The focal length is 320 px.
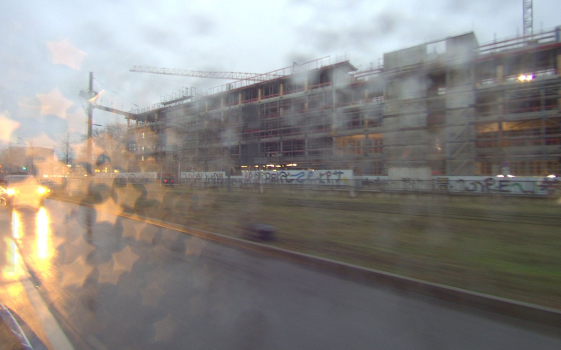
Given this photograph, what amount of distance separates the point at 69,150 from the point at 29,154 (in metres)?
9.68

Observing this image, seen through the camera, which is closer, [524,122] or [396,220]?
[396,220]

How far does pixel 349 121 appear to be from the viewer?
5517 cm

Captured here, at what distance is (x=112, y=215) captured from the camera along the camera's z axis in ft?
39.7

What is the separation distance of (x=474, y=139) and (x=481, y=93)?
536cm

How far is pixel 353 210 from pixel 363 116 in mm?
35662

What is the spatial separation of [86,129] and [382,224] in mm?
23628

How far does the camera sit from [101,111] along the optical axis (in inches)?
996

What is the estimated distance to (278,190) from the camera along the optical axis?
41.5 meters

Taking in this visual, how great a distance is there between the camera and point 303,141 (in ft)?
173

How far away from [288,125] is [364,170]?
1588 cm

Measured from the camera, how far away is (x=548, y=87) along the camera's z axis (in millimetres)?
35731

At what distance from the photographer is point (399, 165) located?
44.6 m

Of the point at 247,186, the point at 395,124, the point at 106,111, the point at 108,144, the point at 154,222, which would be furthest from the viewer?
the point at 247,186

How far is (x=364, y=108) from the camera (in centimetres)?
4778

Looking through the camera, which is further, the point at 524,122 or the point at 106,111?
the point at 524,122

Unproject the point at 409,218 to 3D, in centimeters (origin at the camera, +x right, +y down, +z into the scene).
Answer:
(584, 190, 1458)

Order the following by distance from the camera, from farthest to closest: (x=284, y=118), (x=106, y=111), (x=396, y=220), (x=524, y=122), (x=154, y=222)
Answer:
(x=284, y=118)
(x=524, y=122)
(x=106, y=111)
(x=396, y=220)
(x=154, y=222)

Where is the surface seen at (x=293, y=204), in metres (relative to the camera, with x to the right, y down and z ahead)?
(0.90, 2.06, 22.83)

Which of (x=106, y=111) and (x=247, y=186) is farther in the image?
(x=247, y=186)

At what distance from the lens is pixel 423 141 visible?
141 feet

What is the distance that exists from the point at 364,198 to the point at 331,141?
25.8 m

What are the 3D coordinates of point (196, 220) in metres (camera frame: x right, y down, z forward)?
(-2.88, 1.51, 10.69)
